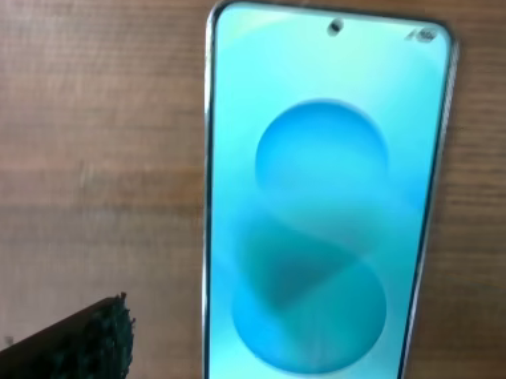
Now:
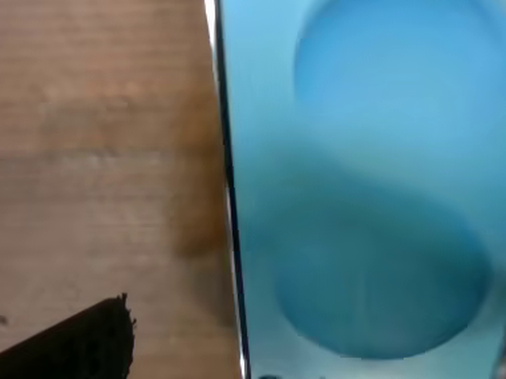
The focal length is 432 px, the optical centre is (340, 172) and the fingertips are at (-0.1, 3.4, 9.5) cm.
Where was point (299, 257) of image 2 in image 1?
[252, 289]
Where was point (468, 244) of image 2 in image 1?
[371, 284]
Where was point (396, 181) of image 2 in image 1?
[321, 236]
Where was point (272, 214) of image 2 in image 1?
[235, 257]
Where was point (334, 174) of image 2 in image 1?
[279, 230]
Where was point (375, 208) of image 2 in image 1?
[307, 254]
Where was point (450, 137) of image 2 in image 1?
[355, 209]
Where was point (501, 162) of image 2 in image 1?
[387, 227]
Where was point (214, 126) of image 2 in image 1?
[201, 196]
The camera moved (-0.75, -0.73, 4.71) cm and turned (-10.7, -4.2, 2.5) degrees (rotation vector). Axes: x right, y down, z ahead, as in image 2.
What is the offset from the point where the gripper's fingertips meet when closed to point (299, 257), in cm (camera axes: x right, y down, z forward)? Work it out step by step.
Match in image 1: (252, 289)
Lens distortion: small
With the camera's turn undone = (252, 289) rotated by (10.7, 4.2, -2.5) degrees = (290, 208)
Parallax in y = 208 - 257 = -49 px
Pixels from centre = 208 - 172 = 36 px
Depth = (focal length * move down - pixels from centre * move ahead) / parallax = (432 * (-0.73) - 36 * 4.71) / (-49) = (-315.36 - 169.56) / (-49) = -484.92 / (-49) = 9.9 cm
Right of the camera = (x - centre x) * depth / focal length = (299 - 340) * 9.9 / 432 = -0.9 cm
Down from the camera = (y - centre y) * depth / focal length = (257 - 172) * 9.9 / 432 = 1.9 cm
Offset = (right, down, depth) - fingertips = (-0.9, 1.9, 9.9) - (-0.1, 3.4, 9.5) = (-0.8, -1.5, 0.4) cm
Would closing now pinch that exact spot? maybe
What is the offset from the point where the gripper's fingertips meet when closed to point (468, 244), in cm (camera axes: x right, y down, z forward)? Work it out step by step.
Match in image 1: (371, 284)
Lens distortion: small
With the camera's turn undone = (371, 284) rotated by (10.7, 4.2, -2.5) degrees = (405, 199)
Parallax in x = 405 - 468 = -63 px
Pixels from centre = 405 - 340 = 65 px
Depth = (focal length * move right - pixels from centre * move ahead) / parallax = (432 * (-0.75) - 65 * 4.71) / (-63) = (-324 - 306.15) / (-63) = -630.15 / (-63) = 10.0 cm
Right of the camera = (x - centre x) * depth / focal length = (468 - 340) * 10.0 / 432 = 3.0 cm
Down from the camera = (y - centre y) * depth / focal length = (244 - 172) * 10.0 / 432 = 1.7 cm
Offset = (right, down, depth) - fingertips = (3.0, 1.7, 10.0) - (-0.1, 3.4, 9.5) = (3.1, -1.7, 0.5) cm
Would closing now pinch that exact spot? maybe
